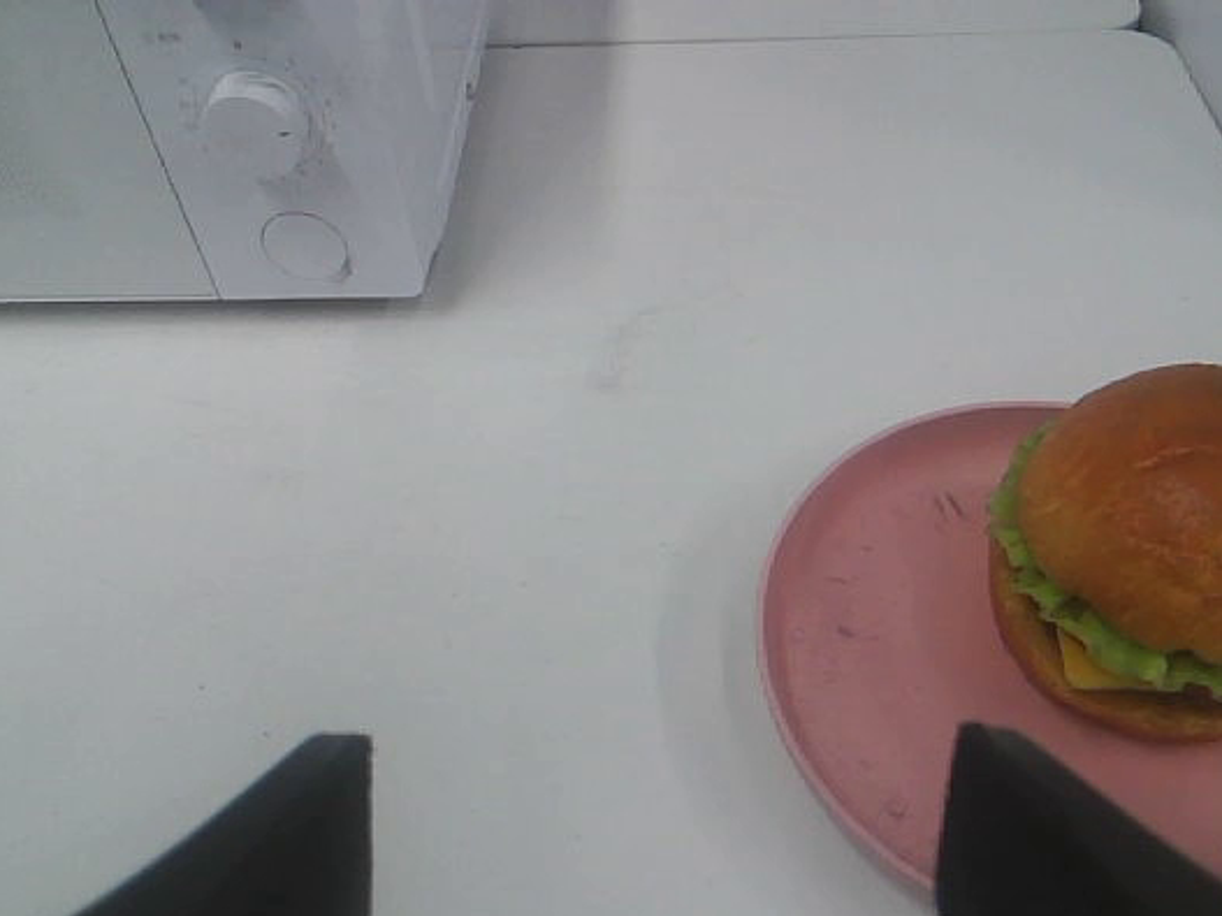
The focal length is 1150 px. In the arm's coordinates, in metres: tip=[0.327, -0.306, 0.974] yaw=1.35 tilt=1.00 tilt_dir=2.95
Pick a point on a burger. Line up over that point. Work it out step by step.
Burger: at (1195, 546)
Spot straight below the gripper: below the image
Offset right in the image: about 0.147 m
Offset up in the image: about 0.134 m
Image right, in the arm's axes = (cos(yaw), sin(yaw)) = (cos(1.35), sin(1.35)) = (0.219, 0.976)
Image up, in the arm's axes = (-sin(yaw), cos(yaw)) = (-0.976, 0.219)
Move = offset right * image right + offset up * image up = 0.147 * (0.219, 0.976) + 0.134 * (-0.976, 0.219) = (-0.099, 0.173) m
Goal = tip + move = (0.327, -0.306) + (-0.099, 0.173) = (0.228, -0.133) m
Length of the move = sqrt((-0.099)^2 + 0.173^2) = 0.199 m
Lined up already (within 0.02 m)? 0.199 >= 0.02, so no
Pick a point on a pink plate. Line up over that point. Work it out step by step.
Pink plate: at (889, 629)
Spot straight below the gripper: below the image
Offset right in the image: about 0.081 m
Offset up in the image: about 0.164 m
Image right, in the arm's axes = (cos(yaw), sin(yaw)) = (cos(1.35), sin(1.35)) = (0.219, 0.976)
Image up, in the arm's axes = (-sin(yaw), cos(yaw)) = (-0.976, 0.219)
Move = offset right * image right + offset up * image up = 0.081 * (0.219, 0.976) + 0.164 * (-0.976, 0.219) = (-0.142, 0.115) m
Goal = tip + move = (0.327, -0.306) + (-0.142, 0.115) = (0.185, -0.191) m
Length of the move = sqrt((-0.142)^2 + 0.115^2) = 0.183 m
Lined up already (within 0.02 m)? 0.183 >= 0.02, so no
